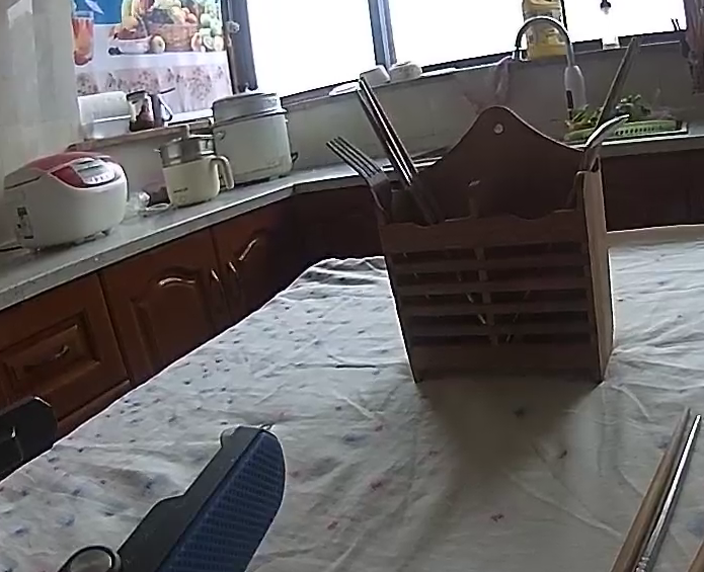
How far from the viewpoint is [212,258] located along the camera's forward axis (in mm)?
1535

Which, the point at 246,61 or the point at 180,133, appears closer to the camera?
the point at 180,133

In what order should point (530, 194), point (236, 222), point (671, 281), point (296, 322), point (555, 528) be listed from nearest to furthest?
point (555, 528), point (530, 194), point (671, 281), point (296, 322), point (236, 222)

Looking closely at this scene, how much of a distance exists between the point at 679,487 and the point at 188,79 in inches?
97.50

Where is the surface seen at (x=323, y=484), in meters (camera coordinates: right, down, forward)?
(-0.021, 0.114, 0.352)

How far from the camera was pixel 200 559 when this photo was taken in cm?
8.7

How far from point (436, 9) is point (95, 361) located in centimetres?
177.7

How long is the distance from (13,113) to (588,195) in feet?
5.730

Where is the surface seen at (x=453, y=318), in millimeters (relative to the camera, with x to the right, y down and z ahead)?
(71, 23, 436)

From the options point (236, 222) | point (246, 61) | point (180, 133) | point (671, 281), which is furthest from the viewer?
point (246, 61)

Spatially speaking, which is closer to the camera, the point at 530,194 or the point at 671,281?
the point at 530,194

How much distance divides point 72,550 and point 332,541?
6.60 inches

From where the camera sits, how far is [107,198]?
1.473m

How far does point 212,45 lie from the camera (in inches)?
98.99

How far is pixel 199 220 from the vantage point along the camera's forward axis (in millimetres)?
1485

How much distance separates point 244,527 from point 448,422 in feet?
0.999

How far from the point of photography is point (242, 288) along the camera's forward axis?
63.99 inches

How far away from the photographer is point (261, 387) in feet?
1.692

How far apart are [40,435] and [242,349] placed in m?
0.418

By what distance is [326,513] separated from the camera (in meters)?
0.323

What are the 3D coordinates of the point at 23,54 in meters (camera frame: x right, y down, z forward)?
(-1.042, -0.645, 1.608)

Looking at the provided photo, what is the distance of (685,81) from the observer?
63.12 inches

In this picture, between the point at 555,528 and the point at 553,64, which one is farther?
the point at 553,64
